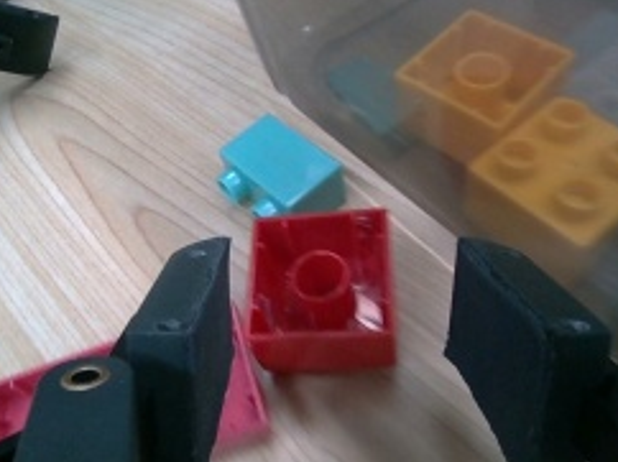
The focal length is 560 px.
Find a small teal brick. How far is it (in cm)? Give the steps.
Pixel: (282, 164)
Endpoints: (256, 214), (307, 137)
Size in the image = √((307 - 256)² + (214 - 137)²) = 92 px
Actual size ≈ 2.6 cm
Distance from the camera = focal length · actual size / size in the image = 560 · 2.6 / 92 = 15.8 cm
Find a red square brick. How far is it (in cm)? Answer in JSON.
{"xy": [323, 289], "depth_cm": 12.7}
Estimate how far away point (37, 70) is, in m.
0.212
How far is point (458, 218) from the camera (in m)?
0.146
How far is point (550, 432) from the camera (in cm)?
7.1
